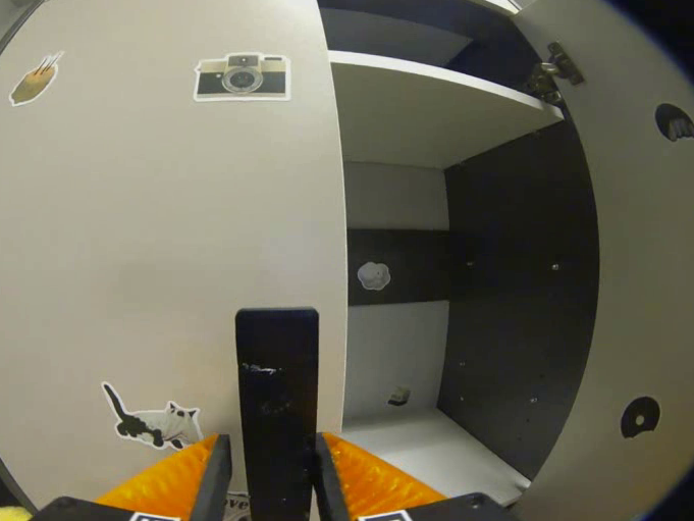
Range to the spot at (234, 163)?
Its depth is about 139 mm.

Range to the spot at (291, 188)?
Its depth is about 145 mm.

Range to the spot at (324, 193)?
Its depth is about 149 mm.

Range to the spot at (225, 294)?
Its depth is about 138 mm.

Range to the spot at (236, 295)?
Its depth is about 139 mm.

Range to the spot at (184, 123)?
Its depth is about 132 mm.

